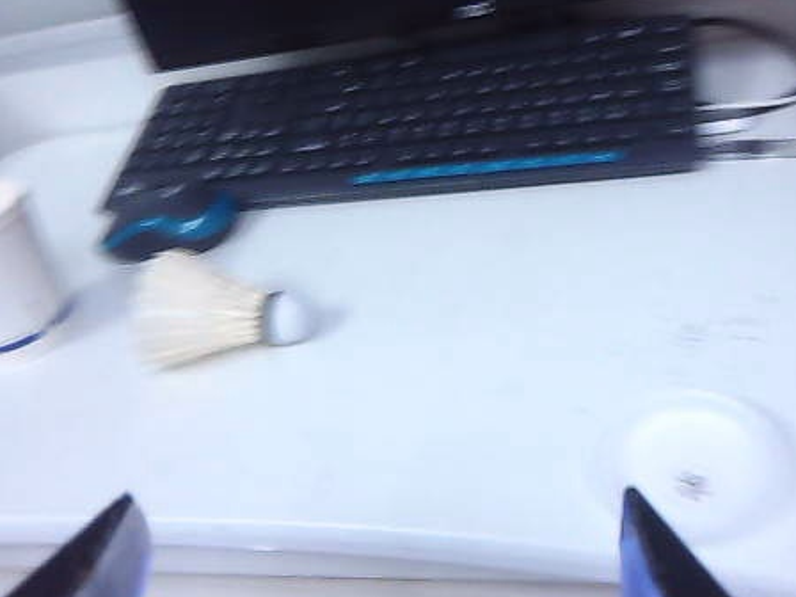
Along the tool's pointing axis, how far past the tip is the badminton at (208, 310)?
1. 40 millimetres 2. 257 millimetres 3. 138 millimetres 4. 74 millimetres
2
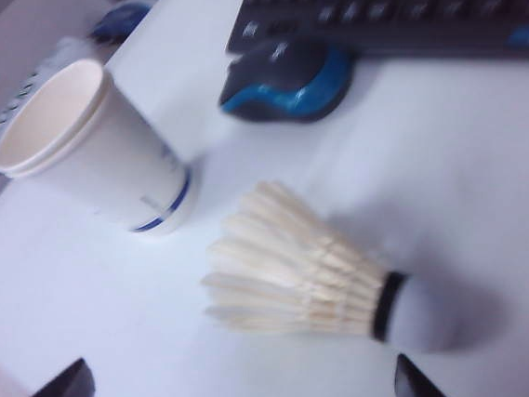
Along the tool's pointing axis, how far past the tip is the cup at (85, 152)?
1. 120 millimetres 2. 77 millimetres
1
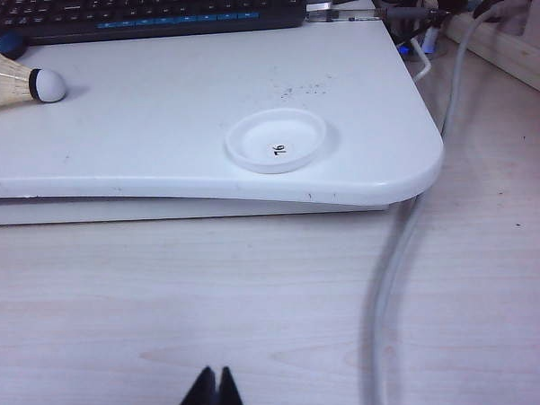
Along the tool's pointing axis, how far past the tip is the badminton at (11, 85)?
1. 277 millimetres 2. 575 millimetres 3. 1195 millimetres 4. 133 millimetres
1
